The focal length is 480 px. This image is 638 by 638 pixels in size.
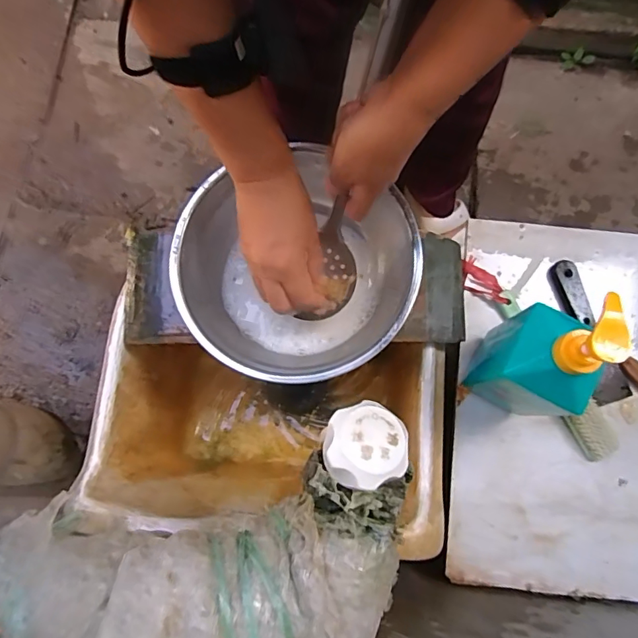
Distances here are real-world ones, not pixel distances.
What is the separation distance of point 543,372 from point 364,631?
0.26 m

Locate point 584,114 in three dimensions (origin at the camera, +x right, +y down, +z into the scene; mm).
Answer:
(628, -482, 1083)

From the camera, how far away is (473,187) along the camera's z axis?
1.06m

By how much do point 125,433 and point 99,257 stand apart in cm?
59.4

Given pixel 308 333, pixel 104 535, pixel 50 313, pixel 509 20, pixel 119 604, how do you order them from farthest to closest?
1. pixel 50 313
2. pixel 308 333
3. pixel 509 20
4. pixel 104 535
5. pixel 119 604

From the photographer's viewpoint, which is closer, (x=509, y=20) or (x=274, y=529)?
(x=274, y=529)

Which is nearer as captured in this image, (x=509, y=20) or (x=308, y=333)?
(x=509, y=20)

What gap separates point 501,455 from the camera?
576mm

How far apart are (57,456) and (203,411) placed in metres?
0.36

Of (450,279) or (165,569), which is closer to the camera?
(165,569)

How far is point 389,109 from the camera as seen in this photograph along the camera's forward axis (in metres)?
0.36

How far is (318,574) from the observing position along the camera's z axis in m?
0.23

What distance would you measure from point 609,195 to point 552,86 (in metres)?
0.30

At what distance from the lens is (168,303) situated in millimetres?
571

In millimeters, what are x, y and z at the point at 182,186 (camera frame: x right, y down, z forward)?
(-293, -289, 1064)

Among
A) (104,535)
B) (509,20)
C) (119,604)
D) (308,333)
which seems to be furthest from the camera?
(308,333)

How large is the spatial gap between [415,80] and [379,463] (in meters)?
0.27

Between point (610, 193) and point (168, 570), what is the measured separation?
114.9 centimetres

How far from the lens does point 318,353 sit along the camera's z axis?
0.53 m

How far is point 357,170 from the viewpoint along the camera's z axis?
396 mm

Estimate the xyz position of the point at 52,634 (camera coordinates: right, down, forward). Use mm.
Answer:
(-112, 133, 213)

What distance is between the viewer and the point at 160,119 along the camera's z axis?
1.14 meters

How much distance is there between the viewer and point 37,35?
4.024 feet
